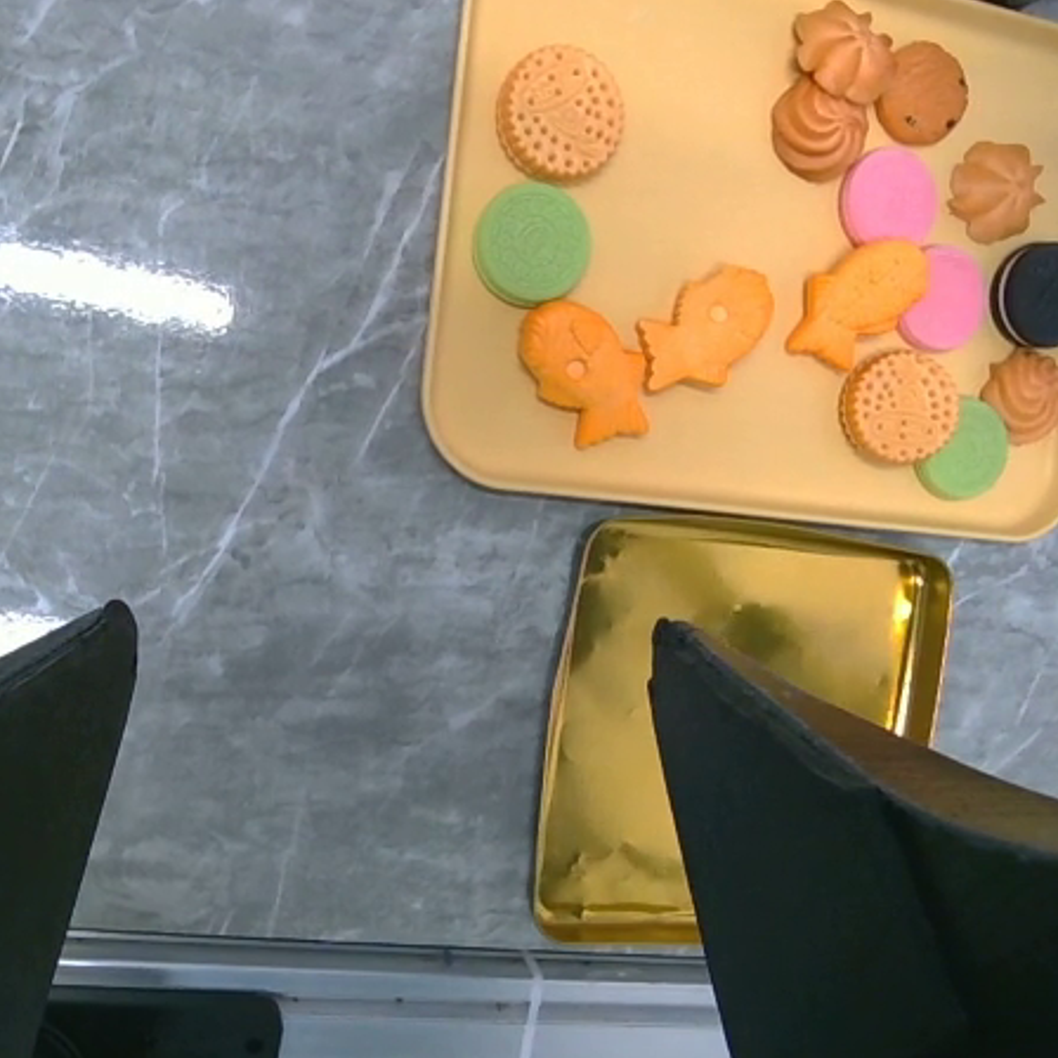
To drag the tan cookie @ column 558, row 100 across to the black cookie @ column 1047, row 282, does it go up or down in the image?
Down.

State whether the tray @ column 695, row 194 lies to the right or left of the black cookie @ column 1047, row 282 as seen in the image.
Left.

With respect to the black cookie @ column 1047, row 282, is the tan cookie @ column 558, row 100 on the right or the left as seen in the photo?
Left.

Would the tan cookie @ column 558, row 100 be narrow enough to fit between fingers spread 0.8 inches apart? (yes/no)
No.

Horizontally in the photo, is the path from the pink disc @ column 889, row 199 to the tray @ column 695, row 194 to the right or to the left?
Left.

